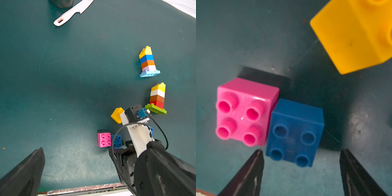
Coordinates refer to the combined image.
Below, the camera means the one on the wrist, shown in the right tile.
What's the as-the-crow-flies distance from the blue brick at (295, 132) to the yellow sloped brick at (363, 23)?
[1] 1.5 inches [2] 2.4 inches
[2]
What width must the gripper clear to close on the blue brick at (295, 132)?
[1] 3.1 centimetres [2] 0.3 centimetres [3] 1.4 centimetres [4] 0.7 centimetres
[1]
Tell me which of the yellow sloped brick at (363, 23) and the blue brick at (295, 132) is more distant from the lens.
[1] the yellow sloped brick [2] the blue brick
[2]
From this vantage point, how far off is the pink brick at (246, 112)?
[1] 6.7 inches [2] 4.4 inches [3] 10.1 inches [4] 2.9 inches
[4]
